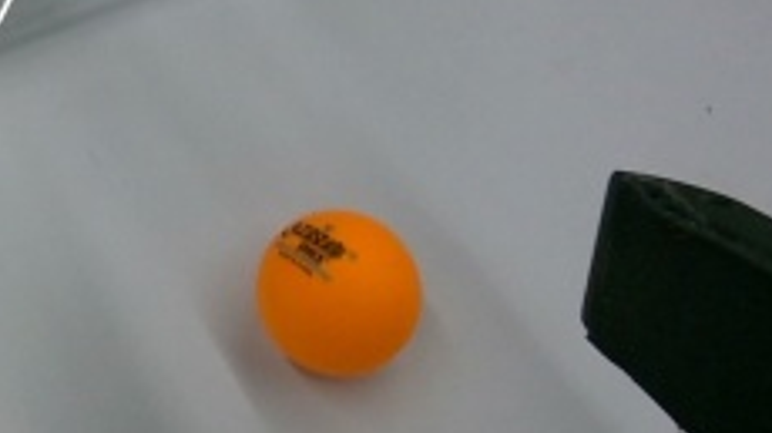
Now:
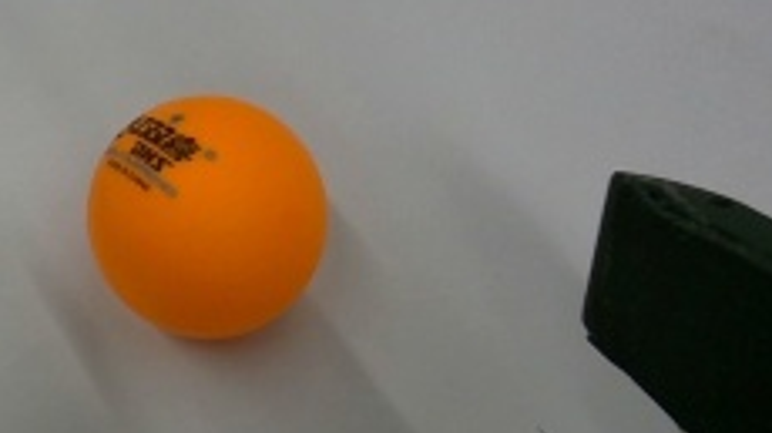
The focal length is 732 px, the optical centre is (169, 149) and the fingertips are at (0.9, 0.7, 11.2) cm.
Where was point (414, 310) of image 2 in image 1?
[476, 372]
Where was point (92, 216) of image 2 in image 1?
[263, 288]
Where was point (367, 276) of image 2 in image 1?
[446, 347]
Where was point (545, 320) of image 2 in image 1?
[571, 383]
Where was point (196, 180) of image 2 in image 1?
[343, 271]
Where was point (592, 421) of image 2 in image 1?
out of view
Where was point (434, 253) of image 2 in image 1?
[492, 332]
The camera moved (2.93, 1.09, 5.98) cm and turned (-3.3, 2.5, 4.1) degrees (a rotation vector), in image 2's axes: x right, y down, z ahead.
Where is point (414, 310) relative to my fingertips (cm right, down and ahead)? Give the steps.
Match in image 1: (476, 372)
Lens distortion: small
Without the rotation = (476, 372) rotated by (3.3, -2.5, -4.1) degrees = (448, 303)
Disparity in x = 448 - 414 = 34 px
Pixels from centre = 448 - 169 = 279 px
Depth = (focal length * move right - pixels from centre * move ahead) / disparity = (732 * 2.93 - 279 * 5.98) / 34 = (2144.76 - 1668.42) / 34 = 476.34 / 34 = 14.0 cm
Right of the camera = (x - centre x) * depth / focal length = (414 - 169) * 14.0 / 732 = 4.7 cm
Down from the camera = (y - centre y) * depth / focal length = (310 - 149) * 14.0 / 732 = 3.1 cm
From the fingertips = (right, down, depth) - fingertips = (4.7, 3.1, 14.0) - (0.9, 0.7, 11.2) = (3.8, 2.4, 2.8) cm
Between the fingers? no
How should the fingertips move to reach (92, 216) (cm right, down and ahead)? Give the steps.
Match in image 1: (263, 288)
Lens distortion: small
Without the rotation = (263, 288) rotated by (3.3, -2.5, -4.1) degrees = (238, 238)
Disparity in x = 238 - 92 = 146 px
Pixels from centre = 238 - 169 = 69 px
Depth = (focal length * move right - pixels from centre * move ahead) / disparity = (732 * 2.93 - 69 * 5.98) / 146 = (2144.76 - 412.62) / 146 = 1732.14 / 146 = 11.9 cm
Right of the camera = (x - centre x) * depth / focal length = (92 - 169) * 11.9 / 732 = -1.3 cm
Down from the camera = (y - centre y) * depth / focal length = (216 - 149) * 11.9 / 732 = 1.1 cm
From the fingertips = (right, down, depth) - fingertips = (-1.3, 1.1, 11.9) - (0.9, 0.7, 11.2) = (-2.2, 0.4, 0.7) cm
Between the fingers? maybe
